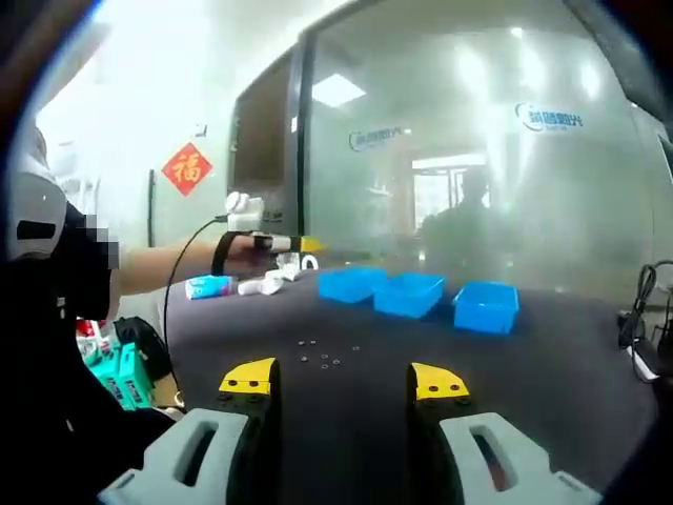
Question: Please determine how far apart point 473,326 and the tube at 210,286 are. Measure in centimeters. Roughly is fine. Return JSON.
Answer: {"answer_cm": 65}

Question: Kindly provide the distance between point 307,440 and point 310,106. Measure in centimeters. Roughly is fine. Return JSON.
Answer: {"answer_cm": 124}

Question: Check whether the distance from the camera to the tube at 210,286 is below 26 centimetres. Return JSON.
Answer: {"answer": false}

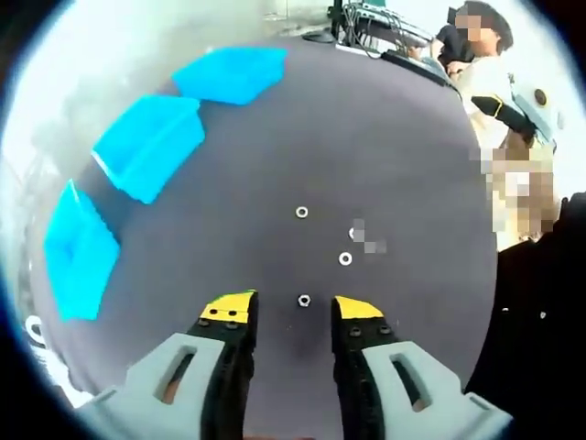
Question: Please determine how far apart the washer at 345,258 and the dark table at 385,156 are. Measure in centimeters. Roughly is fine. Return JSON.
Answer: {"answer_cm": 13}

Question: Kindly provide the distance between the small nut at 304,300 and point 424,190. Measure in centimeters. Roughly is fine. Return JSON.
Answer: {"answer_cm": 17}

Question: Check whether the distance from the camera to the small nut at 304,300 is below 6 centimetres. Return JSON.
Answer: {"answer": false}

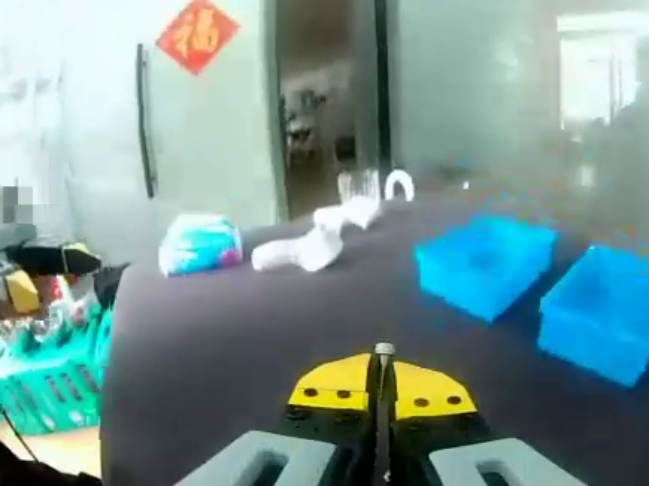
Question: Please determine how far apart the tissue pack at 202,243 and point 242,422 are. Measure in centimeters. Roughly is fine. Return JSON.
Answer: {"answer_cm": 31}

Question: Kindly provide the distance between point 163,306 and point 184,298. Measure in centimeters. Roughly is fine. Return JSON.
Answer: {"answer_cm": 3}

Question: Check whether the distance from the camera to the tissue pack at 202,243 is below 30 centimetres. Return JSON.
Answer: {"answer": false}

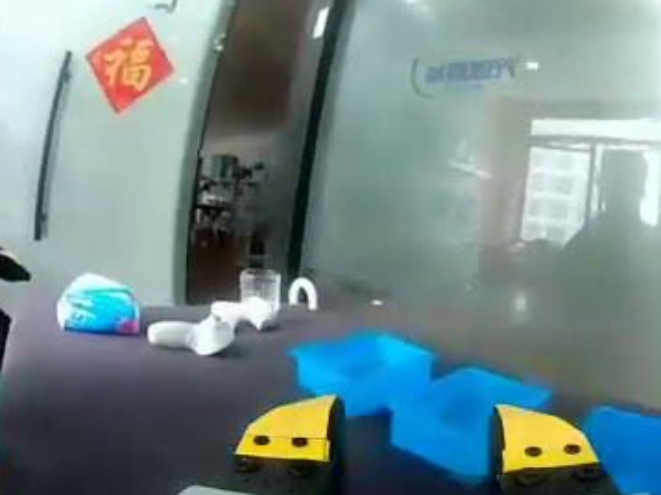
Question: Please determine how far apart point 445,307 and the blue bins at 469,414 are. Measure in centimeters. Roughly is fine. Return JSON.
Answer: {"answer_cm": 28}

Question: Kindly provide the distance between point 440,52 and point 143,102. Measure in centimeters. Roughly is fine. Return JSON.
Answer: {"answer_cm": 138}

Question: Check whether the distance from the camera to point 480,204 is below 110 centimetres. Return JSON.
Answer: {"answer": true}

